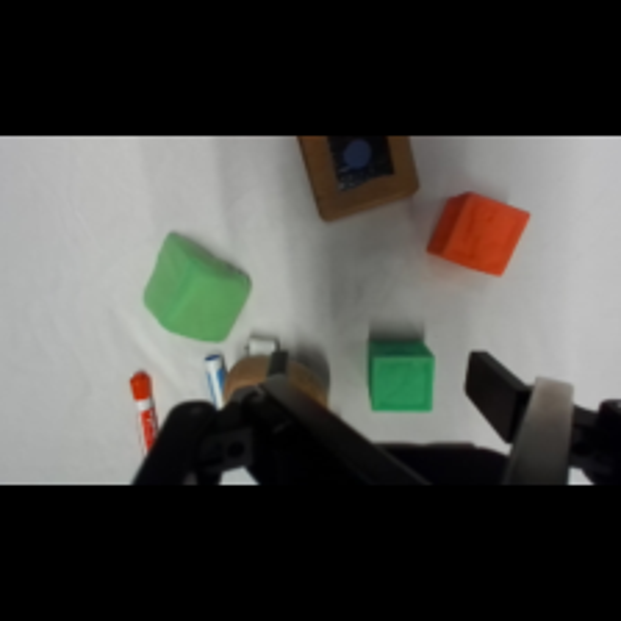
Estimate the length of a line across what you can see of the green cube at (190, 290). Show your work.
Actual size: about 9.1 cm
Edge pixels: (153, 272), (237, 314)
Apparent size = sqrt((237 - 153)^2 + (314 - 272)^2) = 94 px
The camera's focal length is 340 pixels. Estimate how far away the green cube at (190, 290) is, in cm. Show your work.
Depth = focal length * actual size / apparent size = 340 * 9.1 / 94 = 32.9 cm
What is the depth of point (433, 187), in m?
0.319
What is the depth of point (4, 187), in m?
0.345
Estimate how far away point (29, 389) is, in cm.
39.1
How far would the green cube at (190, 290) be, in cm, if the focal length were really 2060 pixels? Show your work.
Depth = focal length * actual size / apparent size = 2060 * 9.1 / 94 = 199.4 cm
